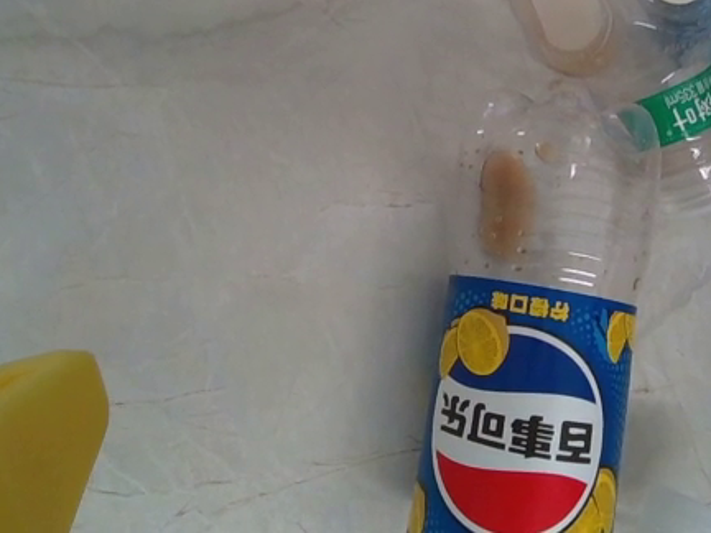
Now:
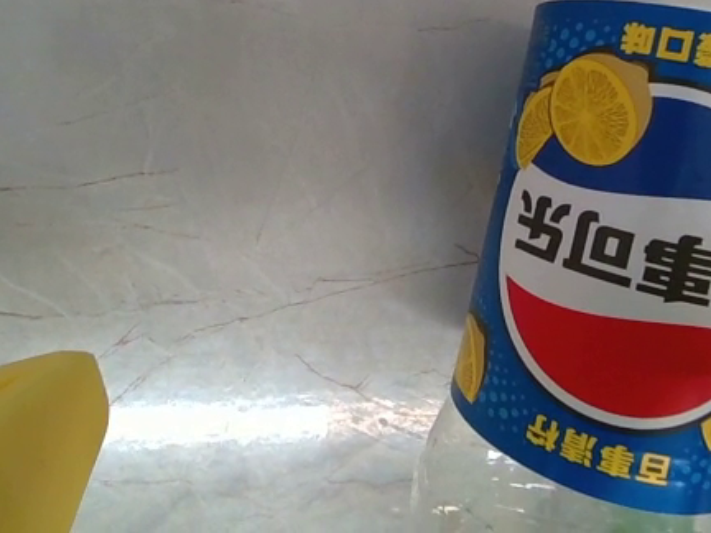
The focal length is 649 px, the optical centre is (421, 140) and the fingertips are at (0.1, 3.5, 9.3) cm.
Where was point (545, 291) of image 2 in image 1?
[457, 456]
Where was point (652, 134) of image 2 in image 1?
[510, 355]
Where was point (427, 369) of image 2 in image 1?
[388, 531]
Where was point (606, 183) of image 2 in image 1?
[488, 385]
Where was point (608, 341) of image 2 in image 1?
[495, 486]
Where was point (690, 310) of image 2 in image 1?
[540, 462]
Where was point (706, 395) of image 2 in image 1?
[556, 519]
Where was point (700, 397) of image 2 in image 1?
[552, 520]
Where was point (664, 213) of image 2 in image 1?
[520, 402]
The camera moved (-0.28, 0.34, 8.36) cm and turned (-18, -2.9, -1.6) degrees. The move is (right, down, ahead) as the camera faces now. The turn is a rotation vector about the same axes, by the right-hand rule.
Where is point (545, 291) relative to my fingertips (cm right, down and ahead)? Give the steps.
In image 1: (457, 456)
Lens distortion: small
Corrected for the turn = (457, 456) rotated by (18, 2.9, 1.6) degrees = (480, 233)
Parallax in x = 480 - 545 = -65 px
Pixels from centre = 480 - 421 = 59 px
Depth = (focal length × move right - pixels from centre × move ahead) / parallax = (649 × (-0.28) - 59 × 8.36) / (-65) = (-181.72 - 493.24) / (-65) = -674.96 / (-65) = 10.4 cm
Right of the camera = (x - centre x) × depth / focal length = (545 - 421) × 10.4 / 649 = 2.0 cm
Down from the camera = (y - centre y) × depth / focal length = (291 - 140) × 10.4 / 649 = 2.4 cm
Offset = (right, down, depth) - fingertips = (2.0, 2.4, 10.4) - (0.1, 3.5, 9.3) = (1.9, -1.1, 1.1) cm
If I closed now, would that point be between the fingertips? maybe
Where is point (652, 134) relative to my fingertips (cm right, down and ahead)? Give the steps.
In image 1: (510, 355)
Lens distortion: small
Corrected for the turn = (510, 355) rotated by (18, 2.9, 1.6) degrees = (535, 147)
Parallax in x = 535 - 652 = -117 px
Pixels from centre = 535 - 421 = 114 px
Depth = (focal length × move right - pixels from centre × move ahead) / parallax = (649 × (-0.28) - 114 × 8.36) / (-117) = (-181.72 - 953.04) / (-117) = -1134.76 / (-117) = 9.7 cm
Right of the camera = (x - centre x) × depth / focal length = (652 - 421) × 9.7 / 649 = 3.5 cm
Down from the camera = (y - centre y) × depth / focal length = (134 - 140) × 9.7 / 649 = -0.1 cm
Offset = (right, down, depth) - fingertips = (3.5, -0.1, 9.7) - (0.1, 3.5, 9.3) = (3.4, -3.6, 0.4) cm
If I closed now, would that point be between the fingertips? no
